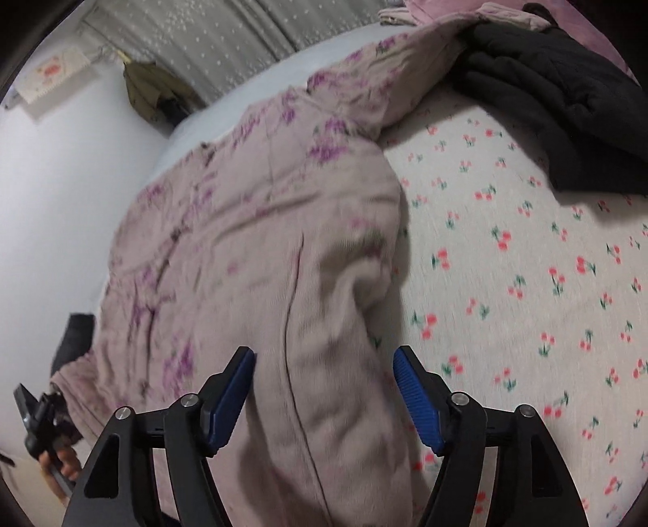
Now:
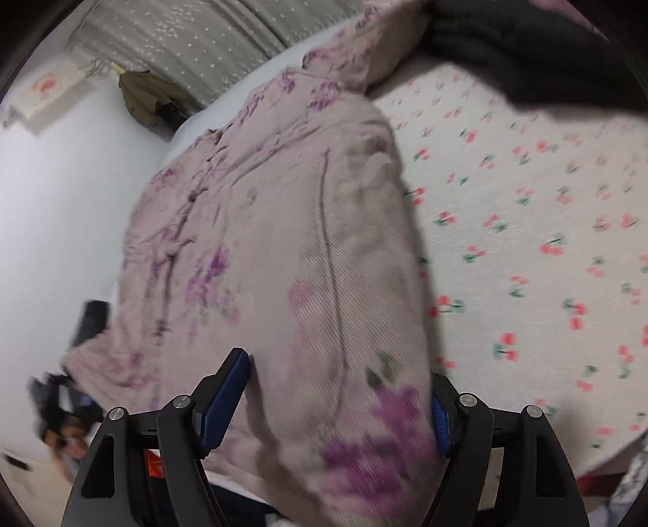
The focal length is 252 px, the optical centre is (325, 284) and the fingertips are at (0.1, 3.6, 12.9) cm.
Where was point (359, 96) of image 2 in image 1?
[371, 146]
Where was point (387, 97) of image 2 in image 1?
[403, 147]
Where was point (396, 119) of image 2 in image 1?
[412, 186]
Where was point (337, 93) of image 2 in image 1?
[345, 139]
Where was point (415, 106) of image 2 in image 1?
[436, 167]
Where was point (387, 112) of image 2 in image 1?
[402, 172]
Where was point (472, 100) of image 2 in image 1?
[508, 171]
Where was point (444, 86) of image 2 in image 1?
[474, 142]
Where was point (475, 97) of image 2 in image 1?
[512, 168]
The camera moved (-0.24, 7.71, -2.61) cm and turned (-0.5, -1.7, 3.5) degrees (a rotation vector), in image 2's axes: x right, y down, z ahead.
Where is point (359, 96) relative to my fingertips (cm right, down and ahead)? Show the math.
Same point in image 1: (371, 146)
Lens distortion: too large to triangulate
Estimated depth ≈ 22.0 cm
Right of the camera ≈ 3.9 cm
Down from the camera ≈ -21.0 cm
Offset = (right, down, depth) − fingertips = (3.9, -21.0, 22.0) − (0.1, 3.6, 12.9) = (3.8, -24.6, 9.1) cm
If I closed now, would that point be between the fingertips? no
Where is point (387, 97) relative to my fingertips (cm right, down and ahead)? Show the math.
Same point in image 1: (403, 147)
Lens distortion: too large to triangulate
Estimated depth ≈ 20.2 cm
Right of the camera ≈ 6.5 cm
Down from the camera ≈ -19.5 cm
Offset = (right, down, depth) − fingertips = (6.5, -19.5, 20.2) − (0.1, 3.6, 12.9) = (6.4, -23.1, 7.3) cm
If I closed now, would that point be between the fingertips? no
